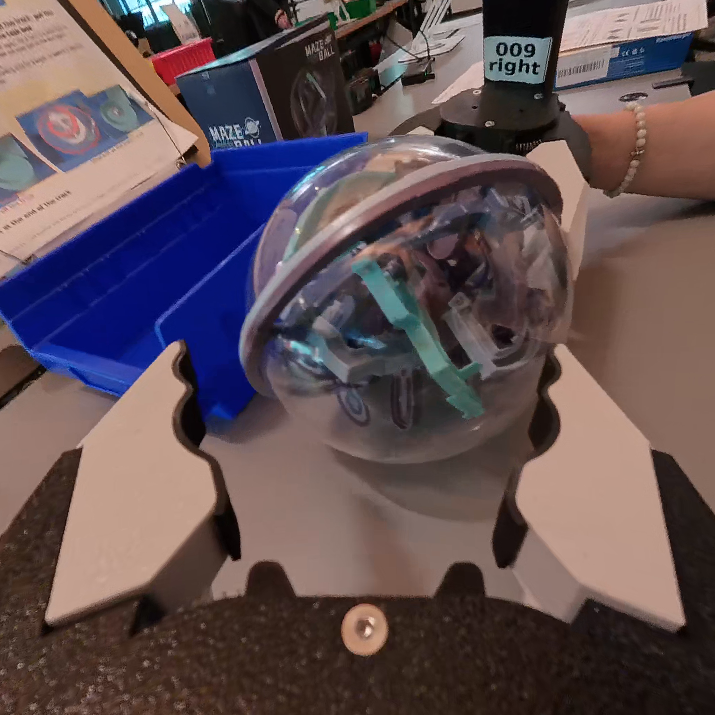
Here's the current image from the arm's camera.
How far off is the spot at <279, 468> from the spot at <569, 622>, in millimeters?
207
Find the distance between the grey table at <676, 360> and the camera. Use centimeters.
22.9
